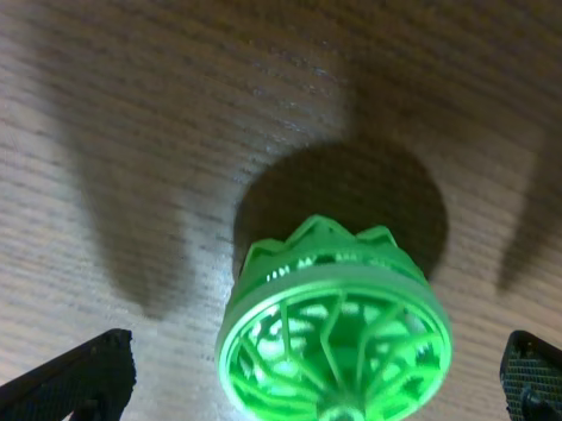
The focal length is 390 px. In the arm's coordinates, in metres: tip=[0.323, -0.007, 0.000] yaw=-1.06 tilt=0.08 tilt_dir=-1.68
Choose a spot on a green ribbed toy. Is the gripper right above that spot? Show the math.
Green ribbed toy: at (335, 340)
Going straight down, the gripper lands at: (308, 351)
Error right in the picture ≈ 0.005 m
Error up in the picture ≈ 0.017 m
Picture right, in the arm's axes = (cos(yaw), sin(yaw)) = (cos(-1.06), sin(-1.06)) = (0.489, -0.872)
Picture up, in the arm's axes = (-sin(yaw), cos(yaw)) = (0.872, 0.489)
Move = error right · picture right + error up · picture up = 0.005 · (0.489, -0.872) + 0.017 · (0.872, 0.489) = (0.017, 0.004) m
New position = tip + move = (0.323, -0.007) + (0.017, 0.004) = (0.340, -0.003) m
Distance to move = √(0.017² + 0.004²) = 0.017 m
Lined up (within 0.02 m)? 0.017 < 0.02, so yes
